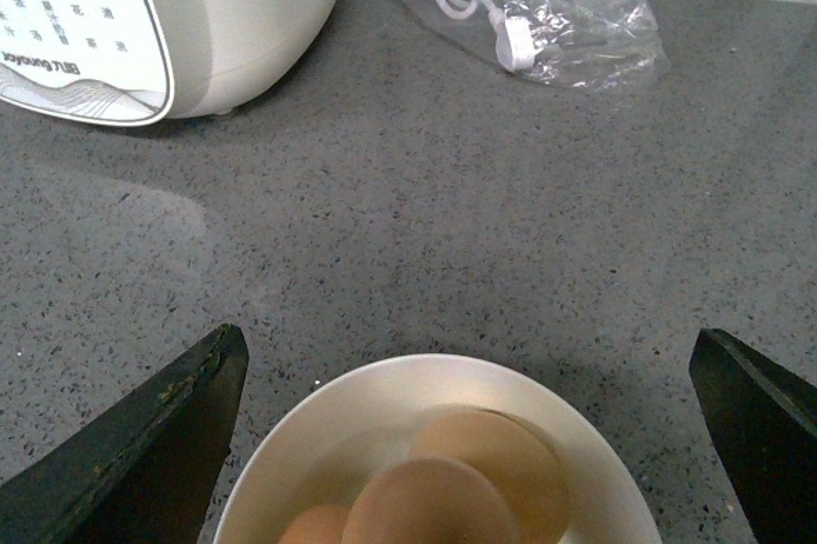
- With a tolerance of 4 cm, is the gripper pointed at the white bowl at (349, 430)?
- No
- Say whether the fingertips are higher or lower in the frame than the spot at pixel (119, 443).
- Higher
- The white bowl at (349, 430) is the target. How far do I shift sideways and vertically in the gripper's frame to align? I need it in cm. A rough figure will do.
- 3 cm left, 8 cm down
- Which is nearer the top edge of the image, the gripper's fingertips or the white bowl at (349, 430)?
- The gripper's fingertips
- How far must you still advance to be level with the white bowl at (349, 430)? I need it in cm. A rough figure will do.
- About 4 cm
